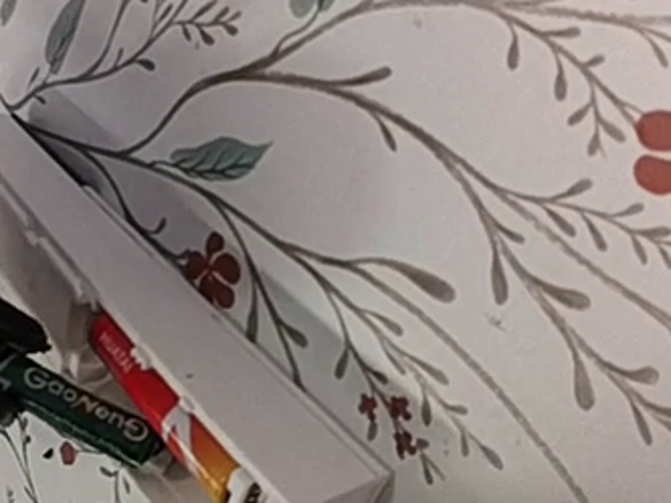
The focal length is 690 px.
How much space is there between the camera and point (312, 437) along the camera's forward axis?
3.99 inches

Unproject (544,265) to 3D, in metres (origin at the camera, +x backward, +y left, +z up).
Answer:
(-0.085, -0.027, -0.002)

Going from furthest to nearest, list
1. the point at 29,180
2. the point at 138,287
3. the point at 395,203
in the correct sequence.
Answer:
the point at 29,180
the point at 138,287
the point at 395,203

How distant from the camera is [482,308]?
9.2cm

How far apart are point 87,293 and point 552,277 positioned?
3.11 inches

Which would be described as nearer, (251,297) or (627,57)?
(627,57)

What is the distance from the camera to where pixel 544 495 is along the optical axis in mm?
85

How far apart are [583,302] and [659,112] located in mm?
25

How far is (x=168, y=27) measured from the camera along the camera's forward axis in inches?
5.34

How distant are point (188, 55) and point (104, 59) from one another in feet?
0.116

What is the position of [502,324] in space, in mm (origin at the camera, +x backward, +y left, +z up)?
(-90, -22, -9)

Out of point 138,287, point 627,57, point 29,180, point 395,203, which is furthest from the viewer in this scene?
point 29,180

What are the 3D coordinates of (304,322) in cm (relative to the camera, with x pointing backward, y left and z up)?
(-11.4, 0.5, -1.2)

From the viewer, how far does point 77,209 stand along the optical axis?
0.459ft

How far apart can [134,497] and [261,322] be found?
0.070 meters

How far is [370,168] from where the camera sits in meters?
0.103

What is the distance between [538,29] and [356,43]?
30mm

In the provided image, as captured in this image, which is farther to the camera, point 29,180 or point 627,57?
point 29,180

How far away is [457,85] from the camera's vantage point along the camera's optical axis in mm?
92

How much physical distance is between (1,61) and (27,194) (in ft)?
0.300

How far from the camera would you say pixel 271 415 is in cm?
10.2

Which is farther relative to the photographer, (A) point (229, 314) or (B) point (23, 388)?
(A) point (229, 314)

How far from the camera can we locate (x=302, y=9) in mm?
110
